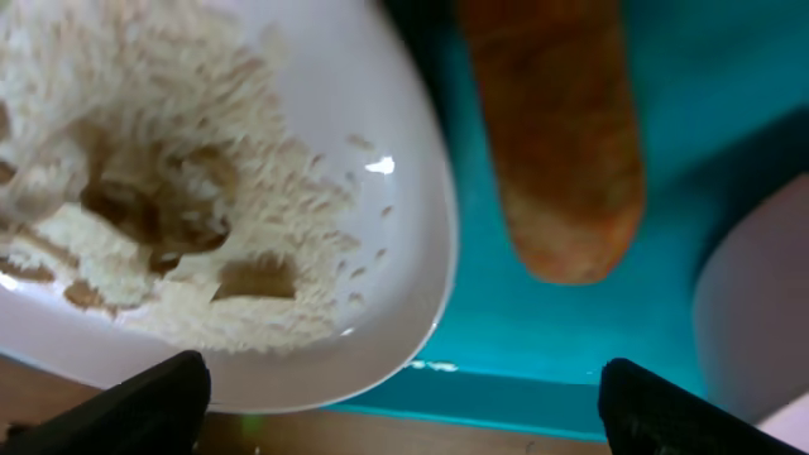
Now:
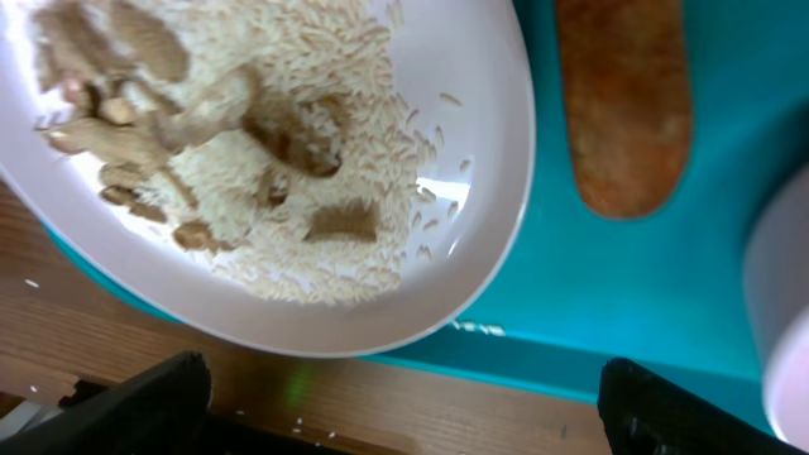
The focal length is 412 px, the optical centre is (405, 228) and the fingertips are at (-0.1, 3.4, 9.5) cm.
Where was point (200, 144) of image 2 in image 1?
[53, 212]
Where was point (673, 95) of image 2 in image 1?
[616, 156]
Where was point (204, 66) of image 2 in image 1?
[28, 121]
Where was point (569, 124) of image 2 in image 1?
[498, 180]
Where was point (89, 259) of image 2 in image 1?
out of view
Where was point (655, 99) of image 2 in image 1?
[595, 162]
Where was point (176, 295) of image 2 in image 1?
[82, 356]
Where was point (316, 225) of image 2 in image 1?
[224, 284]
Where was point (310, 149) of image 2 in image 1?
[186, 218]
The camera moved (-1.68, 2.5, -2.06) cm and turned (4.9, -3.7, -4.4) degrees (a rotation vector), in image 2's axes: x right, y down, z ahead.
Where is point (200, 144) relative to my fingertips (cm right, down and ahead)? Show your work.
Match in image 1: (53, 212)
Lens distortion: small
Without the rotation = (53, 212) rotated by (-4.9, 3.7, 4.4) degrees = (98, 223)
Disparity in x = 98 − 200 = -102 px
Pixels from centre = 98 − 405 = -307 px
Depth = (focal length × move right − pixels from centre × move ahead) / disparity = (412 × (-1.68) − (-307) × (-2.06)) / (-102) = (-692.16 − 632.42) / (-102) = -1324.58 / (-102) = 13.0 cm
Right of the camera = (x − centre x) × depth / focal length = (200 − 405) × 13.0 / 412 = -6.5 cm
Down from the camera = (y − centre y) × depth / focal length = (144 − 228) × 13.0 / 412 = -2.7 cm
From the fingertips = (right, down, depth) − fingertips = (-6.5, -2.7, 13.0) − (-0.1, 3.4, 9.5) = (-6.4, -6.1, 3.5) cm
Between the fingers? no
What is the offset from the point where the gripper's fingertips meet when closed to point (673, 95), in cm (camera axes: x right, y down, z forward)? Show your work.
Match in image 1: (616, 156)
Lens distortion: small
Without the rotation = (616, 156) rotated by (-4.9, 3.7, 4.4) degrees = (652, 208)
Disparity in y = 208 − 95 = 113 px
Pixels from centre = 208 − 228 = -20 px
Depth = (focal length × move down − pixels from centre × move ahead) / disparity = (412 × 2.5 − (-20) × (-2.06)) / 113 = (1030 − 41.2) / 113 = 988.8 / 113 = 8.8 cm
Right of the camera = (x − centre x) × depth / focal length = (673 − 405) × 8.8 / 412 = 5.7 cm
Down from the camera = (y − centre y) × depth / focal length = (95 − 228) × 8.8 / 412 = -2.8 cm
From the fingertips = (right, down, depth) − fingertips = (5.7, -2.8, 8.8) − (-0.1, 3.4, 9.5) = (5.8, -6.2, -0.7) cm
Between the fingers? no
